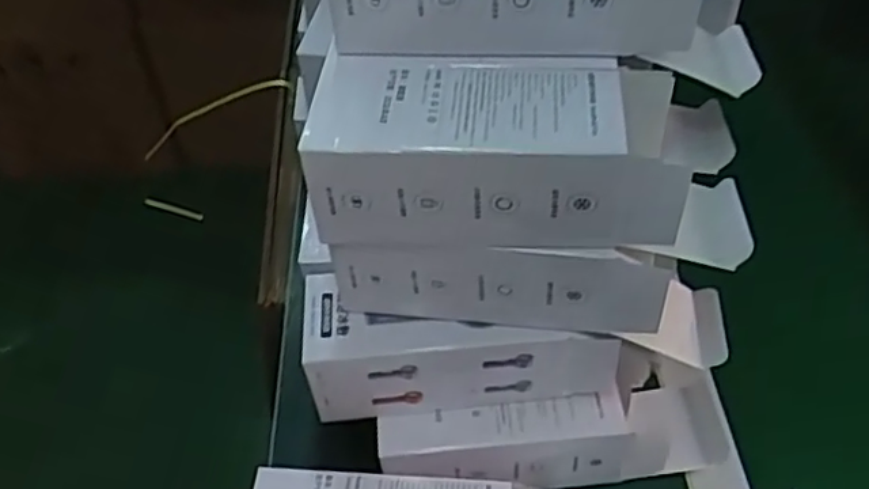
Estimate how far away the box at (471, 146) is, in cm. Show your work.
Edges: (301, 166), (689, 171)
True size ≈ 21.2 cm
Size in the image = √((689 − 301)² + (171 − 166)²) = 388 px
Focal length ≈ 820 px
Distance from the camera = focal length × true size / size in the image = 820 × 21.2 / 388 = 44.8 cm
